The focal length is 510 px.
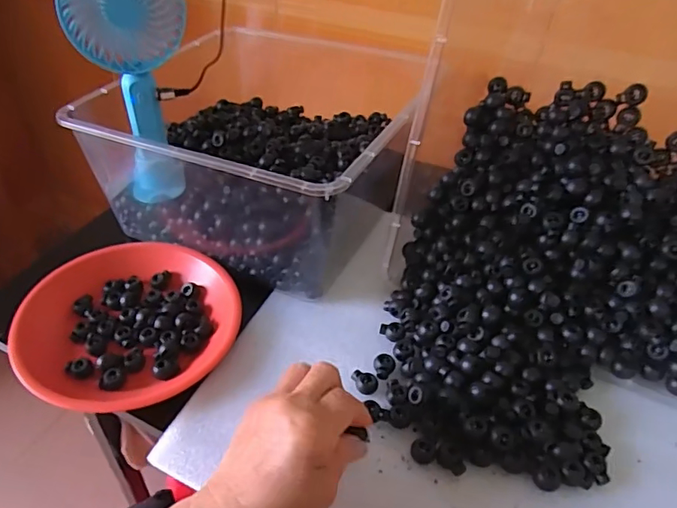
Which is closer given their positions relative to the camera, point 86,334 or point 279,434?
point 279,434

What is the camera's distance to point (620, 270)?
45.0 centimetres

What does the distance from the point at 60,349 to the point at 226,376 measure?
14.8 centimetres

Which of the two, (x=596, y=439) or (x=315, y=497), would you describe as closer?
(x=315, y=497)

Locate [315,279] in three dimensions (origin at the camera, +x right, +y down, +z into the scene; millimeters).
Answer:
(-23, 24, 470)

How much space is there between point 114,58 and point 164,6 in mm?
64

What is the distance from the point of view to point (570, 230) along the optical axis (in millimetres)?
457

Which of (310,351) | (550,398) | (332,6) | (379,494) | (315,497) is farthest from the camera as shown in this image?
(332,6)

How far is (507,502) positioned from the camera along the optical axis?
1.165 ft

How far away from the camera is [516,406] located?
1.283 ft

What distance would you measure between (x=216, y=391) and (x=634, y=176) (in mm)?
398

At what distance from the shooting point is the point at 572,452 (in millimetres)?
374

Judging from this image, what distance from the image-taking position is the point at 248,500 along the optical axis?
27.3 cm

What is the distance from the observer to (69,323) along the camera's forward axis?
43.3 centimetres

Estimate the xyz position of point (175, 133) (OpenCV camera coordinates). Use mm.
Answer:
(-190, -138, 574)

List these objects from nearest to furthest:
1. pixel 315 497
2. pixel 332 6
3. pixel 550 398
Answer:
pixel 315 497
pixel 550 398
pixel 332 6

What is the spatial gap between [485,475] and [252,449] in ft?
0.587

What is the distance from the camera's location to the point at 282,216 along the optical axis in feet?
1.575

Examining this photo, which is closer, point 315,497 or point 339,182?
point 315,497

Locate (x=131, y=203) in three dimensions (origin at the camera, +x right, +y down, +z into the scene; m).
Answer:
(-0.216, -0.052, 0.509)

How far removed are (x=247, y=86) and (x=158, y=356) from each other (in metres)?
0.420

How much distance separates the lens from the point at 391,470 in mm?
365

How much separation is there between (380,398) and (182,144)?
35.9 cm
